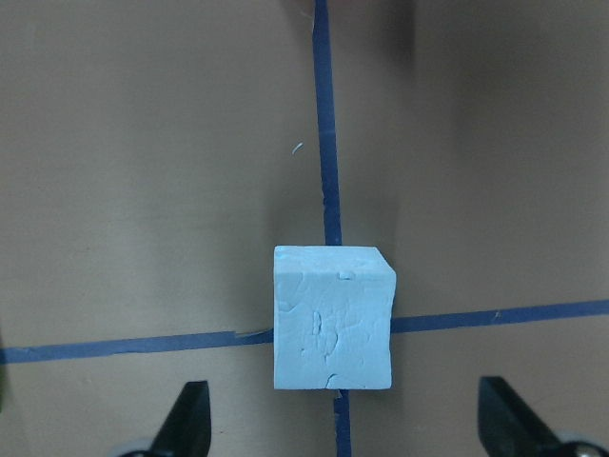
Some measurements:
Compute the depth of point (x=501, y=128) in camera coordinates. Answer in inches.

About 10.2 inches

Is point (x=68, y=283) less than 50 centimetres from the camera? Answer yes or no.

Yes

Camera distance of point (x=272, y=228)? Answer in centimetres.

About 26.6 centimetres

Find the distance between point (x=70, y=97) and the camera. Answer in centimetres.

About 24.8 centimetres

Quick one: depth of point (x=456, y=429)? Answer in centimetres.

About 29.4 centimetres

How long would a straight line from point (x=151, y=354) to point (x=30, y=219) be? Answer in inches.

About 4.3 inches

